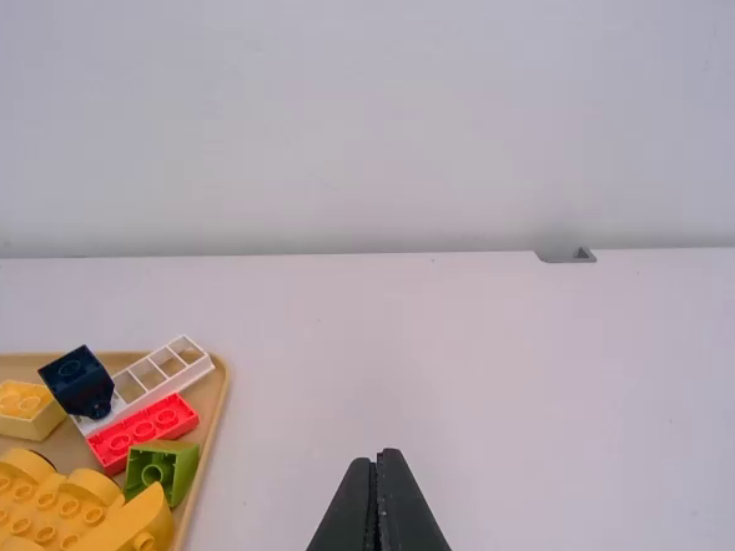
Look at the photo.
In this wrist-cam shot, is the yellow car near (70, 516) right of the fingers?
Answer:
No
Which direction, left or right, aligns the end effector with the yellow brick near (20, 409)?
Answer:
Confirmed: left.
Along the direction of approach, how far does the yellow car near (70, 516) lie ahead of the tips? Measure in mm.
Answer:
The yellow car near (70, 516) is 110 mm ahead.
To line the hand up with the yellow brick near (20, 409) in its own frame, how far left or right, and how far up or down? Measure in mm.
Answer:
Shift 240 mm left and 135 mm down.
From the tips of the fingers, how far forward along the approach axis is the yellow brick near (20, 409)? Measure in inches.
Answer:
Around 7.5 in forward.
